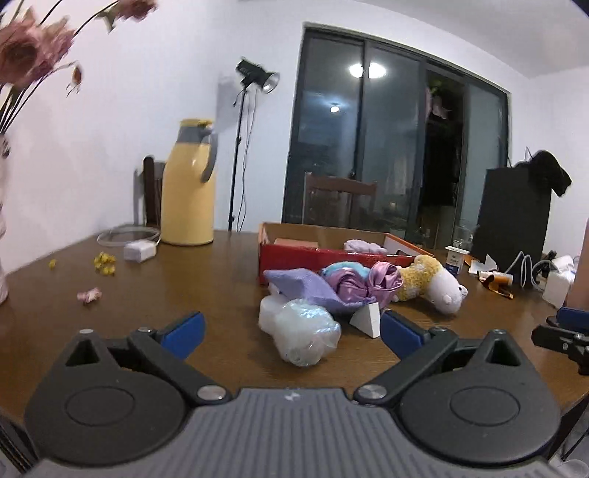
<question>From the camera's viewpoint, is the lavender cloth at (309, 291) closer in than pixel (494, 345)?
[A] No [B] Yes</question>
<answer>[A] No</answer>
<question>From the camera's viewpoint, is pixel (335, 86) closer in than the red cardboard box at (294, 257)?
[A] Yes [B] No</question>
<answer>[B] No</answer>
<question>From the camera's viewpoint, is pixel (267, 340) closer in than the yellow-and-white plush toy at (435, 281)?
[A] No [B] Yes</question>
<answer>[B] Yes</answer>
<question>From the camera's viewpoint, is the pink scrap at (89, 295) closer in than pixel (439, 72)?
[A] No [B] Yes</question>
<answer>[B] Yes</answer>
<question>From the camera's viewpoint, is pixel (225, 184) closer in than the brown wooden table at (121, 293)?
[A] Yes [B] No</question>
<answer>[B] No</answer>
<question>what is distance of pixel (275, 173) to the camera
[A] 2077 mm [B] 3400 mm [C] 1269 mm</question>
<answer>[A] 2077 mm</answer>
